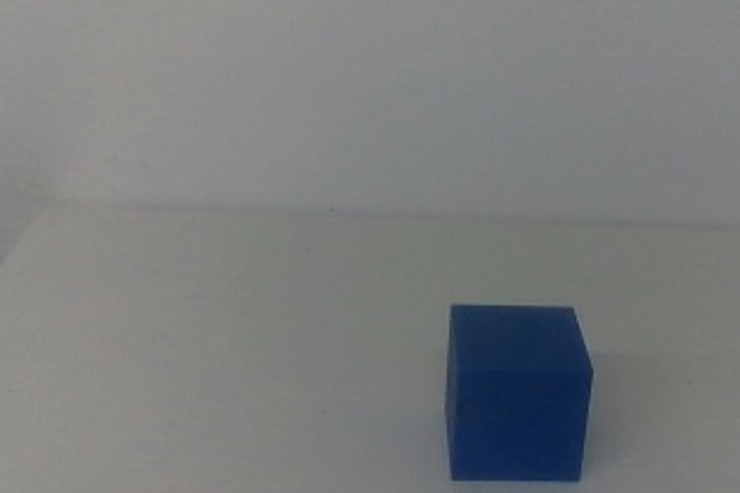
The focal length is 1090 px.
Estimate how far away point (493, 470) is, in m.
0.410
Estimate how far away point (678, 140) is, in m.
0.614
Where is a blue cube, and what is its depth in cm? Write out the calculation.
Position in the image: (520, 390)
Opposite edges: (516, 479), (521, 305)
Span in the image = √((521 − 516)² + (479 − 305)²) = 174 px
Physical span ≈ 6.7 cm
Distance = focal length × physical span / span in the image = 1090 × 6.7 / 174 = 42.0 cm
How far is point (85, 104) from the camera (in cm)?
59.6
